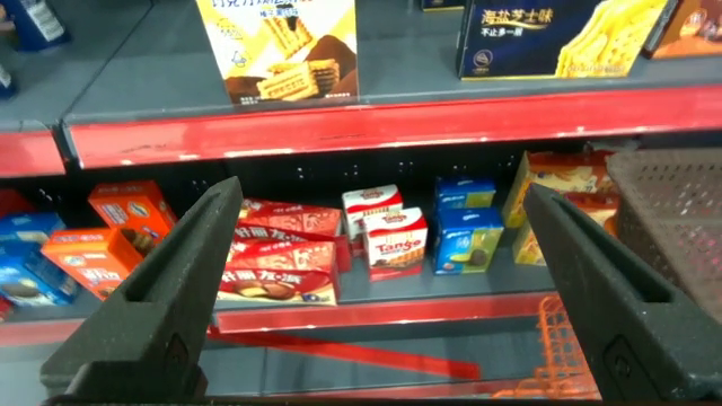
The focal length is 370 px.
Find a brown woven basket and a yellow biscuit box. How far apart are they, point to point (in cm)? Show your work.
Brown woven basket: pixel (668, 179), depth ≈ 38.9 cm
Yellow biscuit box: pixel (282, 40), depth ≈ 28.0 cm
Offset in the image plane ≈ 39.4 cm
Depth offset = 38.9 − 28.0 = 10.9 cm
Distance = √(offset in the image plane² + depth offset²) = √(39.4² + 10.9²) = 40.9 cm
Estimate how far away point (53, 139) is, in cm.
33.6
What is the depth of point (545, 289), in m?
0.65
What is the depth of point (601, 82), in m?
0.34
